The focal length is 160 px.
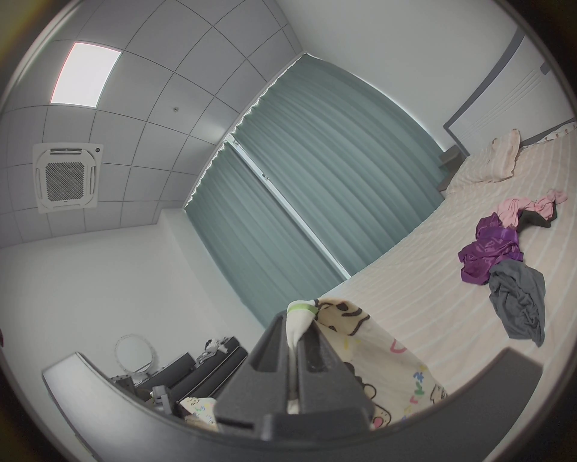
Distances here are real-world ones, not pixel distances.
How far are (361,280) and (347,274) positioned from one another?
56.2 centimetres

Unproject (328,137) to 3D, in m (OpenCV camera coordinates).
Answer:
(0.449, -1.057, 1.557)

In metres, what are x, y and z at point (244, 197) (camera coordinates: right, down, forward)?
(-0.601, -0.464, 2.057)

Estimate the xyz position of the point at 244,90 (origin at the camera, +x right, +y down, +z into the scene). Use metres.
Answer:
(-0.586, -1.871, 1.587)

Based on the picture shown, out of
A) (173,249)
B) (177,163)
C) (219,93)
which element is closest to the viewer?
(219,93)

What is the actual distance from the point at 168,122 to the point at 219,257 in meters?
2.019

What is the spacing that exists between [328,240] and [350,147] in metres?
1.059

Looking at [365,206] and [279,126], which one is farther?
[279,126]

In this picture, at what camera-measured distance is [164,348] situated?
1.302 meters

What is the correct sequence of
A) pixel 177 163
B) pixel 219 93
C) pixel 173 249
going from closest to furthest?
pixel 219 93
pixel 177 163
pixel 173 249

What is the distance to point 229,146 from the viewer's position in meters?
2.081

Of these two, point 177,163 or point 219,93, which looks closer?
point 219,93

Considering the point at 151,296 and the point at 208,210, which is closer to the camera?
the point at 151,296

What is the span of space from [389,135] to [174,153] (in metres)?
2.661

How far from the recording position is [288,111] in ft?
5.508

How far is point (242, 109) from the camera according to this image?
1840 mm

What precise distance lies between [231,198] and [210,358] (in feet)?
6.917

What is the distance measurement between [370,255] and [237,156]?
2.144 metres

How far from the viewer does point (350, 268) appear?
1.640 meters

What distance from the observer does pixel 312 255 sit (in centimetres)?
177.6

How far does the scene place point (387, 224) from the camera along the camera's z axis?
1.447 metres

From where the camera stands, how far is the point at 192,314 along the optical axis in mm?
1815

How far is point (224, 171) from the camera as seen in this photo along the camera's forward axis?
215.9 cm
